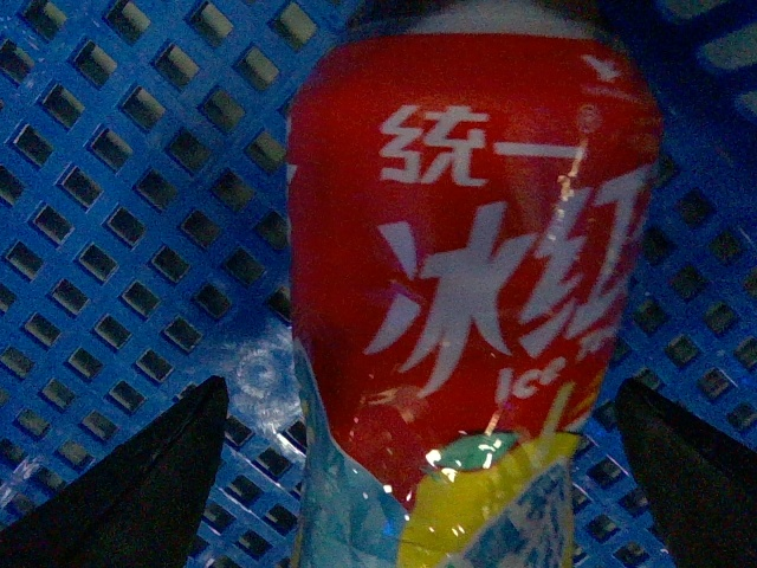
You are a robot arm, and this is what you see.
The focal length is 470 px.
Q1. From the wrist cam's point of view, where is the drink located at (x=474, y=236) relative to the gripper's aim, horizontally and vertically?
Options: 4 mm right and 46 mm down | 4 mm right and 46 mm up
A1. 4 mm right and 46 mm up

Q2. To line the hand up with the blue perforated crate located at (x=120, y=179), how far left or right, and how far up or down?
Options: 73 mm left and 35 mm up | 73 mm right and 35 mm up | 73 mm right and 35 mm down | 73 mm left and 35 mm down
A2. 73 mm left and 35 mm up

